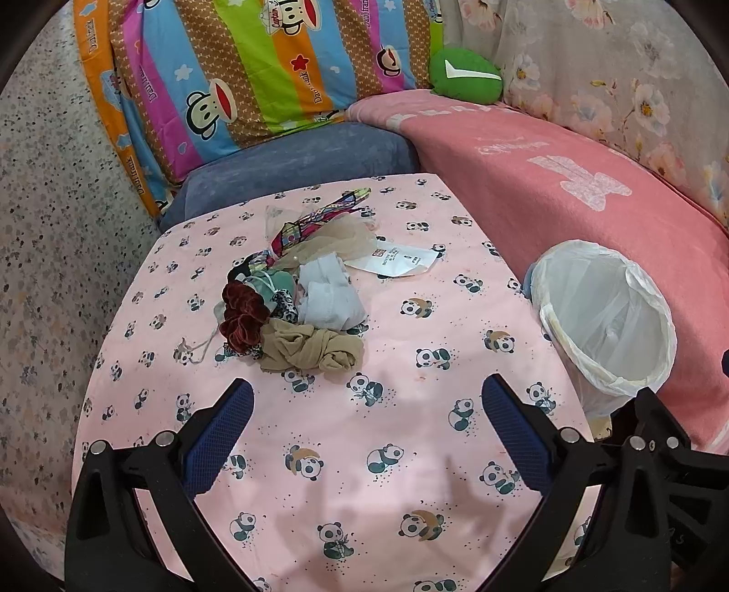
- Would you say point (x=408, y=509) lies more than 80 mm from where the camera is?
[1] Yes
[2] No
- [1]
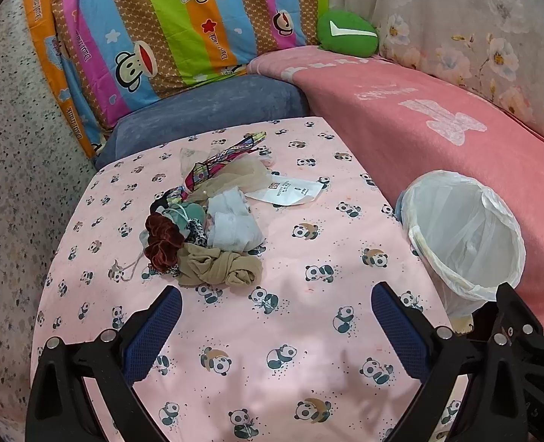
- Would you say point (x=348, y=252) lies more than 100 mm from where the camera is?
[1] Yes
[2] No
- [1]
